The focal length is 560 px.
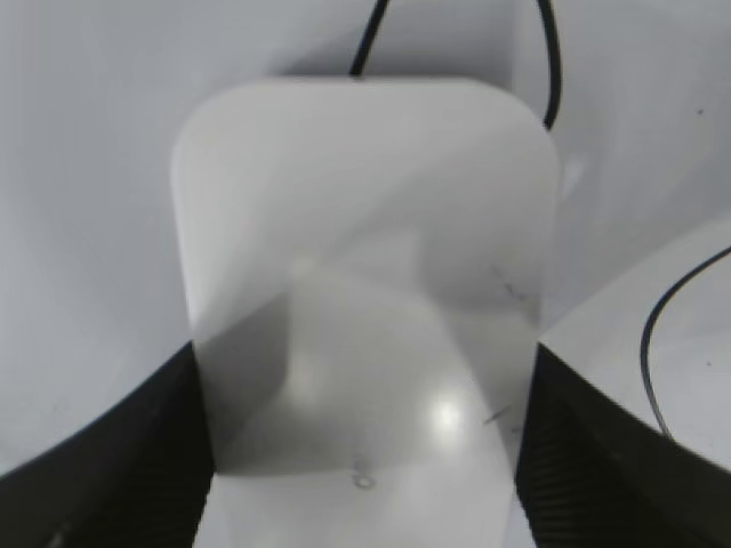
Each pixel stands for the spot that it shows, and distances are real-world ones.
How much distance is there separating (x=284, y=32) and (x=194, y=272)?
44 millimetres

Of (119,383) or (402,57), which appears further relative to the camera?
(119,383)

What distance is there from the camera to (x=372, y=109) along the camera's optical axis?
0.08m

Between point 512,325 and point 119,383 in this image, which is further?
point 119,383

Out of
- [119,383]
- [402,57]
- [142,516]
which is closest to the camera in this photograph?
[142,516]

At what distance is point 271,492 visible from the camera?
0.11 meters

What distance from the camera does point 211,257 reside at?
0.09 metres

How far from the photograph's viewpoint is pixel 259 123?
8.5cm

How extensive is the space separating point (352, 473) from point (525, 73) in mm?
80

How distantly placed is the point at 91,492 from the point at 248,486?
0.141 ft

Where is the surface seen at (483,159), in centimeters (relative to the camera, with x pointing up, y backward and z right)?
(1.4, -8.6, 1.8)

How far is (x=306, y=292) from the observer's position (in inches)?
3.66

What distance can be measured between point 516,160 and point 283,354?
5.0cm

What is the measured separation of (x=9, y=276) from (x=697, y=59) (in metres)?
0.14

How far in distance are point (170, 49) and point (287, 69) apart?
0.02 m

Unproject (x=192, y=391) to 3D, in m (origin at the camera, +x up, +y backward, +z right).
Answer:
(-0.024, -0.098, -0.031)

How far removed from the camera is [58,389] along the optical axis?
14.0cm

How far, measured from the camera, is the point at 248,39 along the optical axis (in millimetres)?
99

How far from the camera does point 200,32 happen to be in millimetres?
99

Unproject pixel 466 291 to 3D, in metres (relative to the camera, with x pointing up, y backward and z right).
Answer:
(-0.006, -0.093, 0.016)

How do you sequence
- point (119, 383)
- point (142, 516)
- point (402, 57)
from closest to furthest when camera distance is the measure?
point (142, 516)
point (402, 57)
point (119, 383)

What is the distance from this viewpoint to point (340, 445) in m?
0.10

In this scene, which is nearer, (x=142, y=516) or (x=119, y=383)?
(x=142, y=516)
